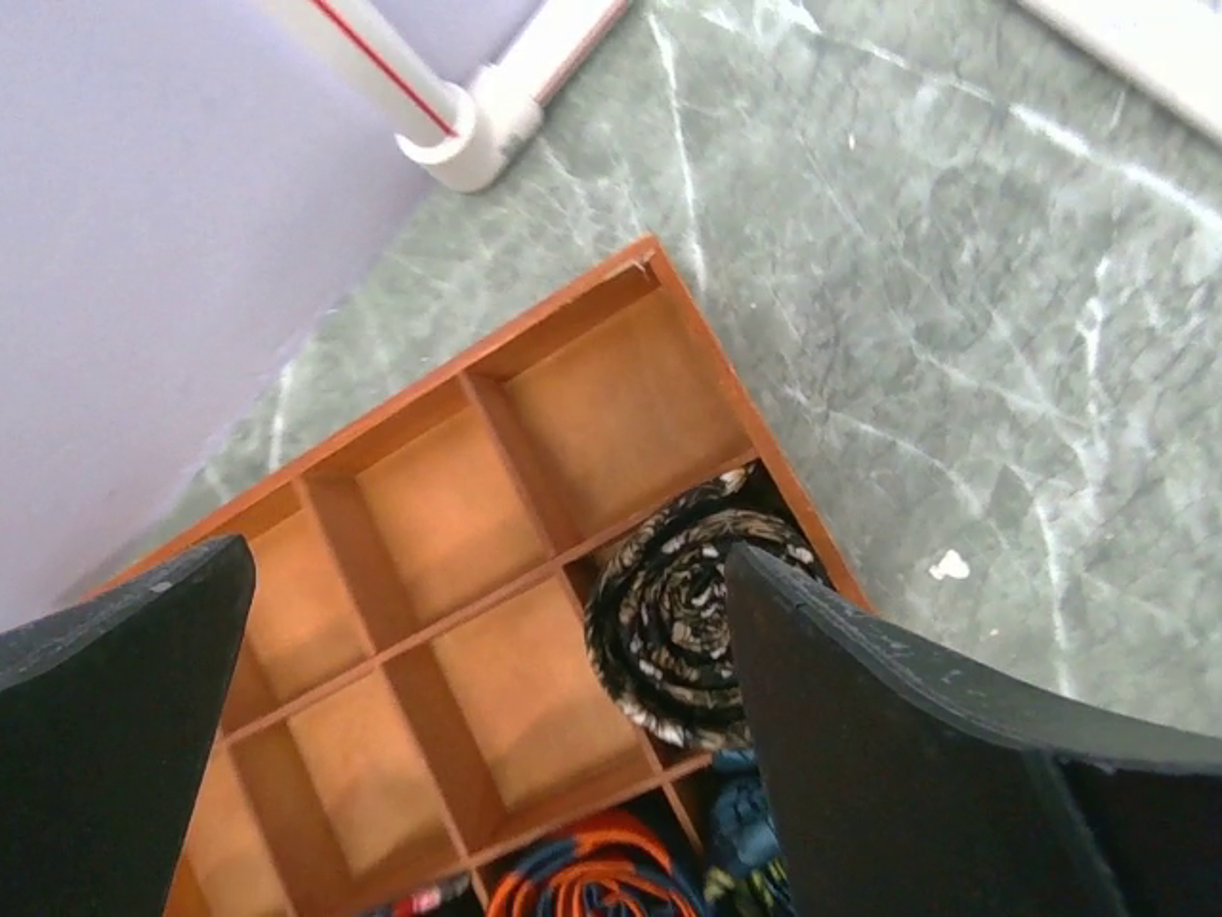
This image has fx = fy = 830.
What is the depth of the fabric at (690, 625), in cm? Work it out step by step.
True size ≈ 9.6 cm
Edge pixels: (641, 727), (766, 471)
Size in pixels = √((766 - 641)² + (727 - 471)²) = 285 px
Distance from the camera = focal length × true size / size in pixels = 830 × 9.6 / 285 = 28.0 cm
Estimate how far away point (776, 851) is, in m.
0.245
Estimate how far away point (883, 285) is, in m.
0.318
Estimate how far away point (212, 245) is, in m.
0.319
